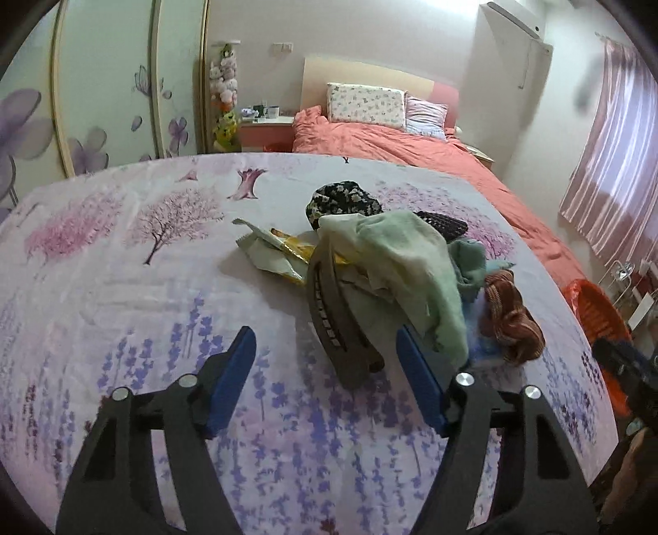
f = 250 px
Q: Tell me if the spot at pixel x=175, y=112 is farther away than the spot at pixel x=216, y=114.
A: no
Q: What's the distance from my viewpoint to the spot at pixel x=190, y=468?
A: 3.9 cm
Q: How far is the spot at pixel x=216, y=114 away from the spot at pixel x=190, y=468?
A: 228.6 cm
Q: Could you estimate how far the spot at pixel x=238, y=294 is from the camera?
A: 19.0 cm
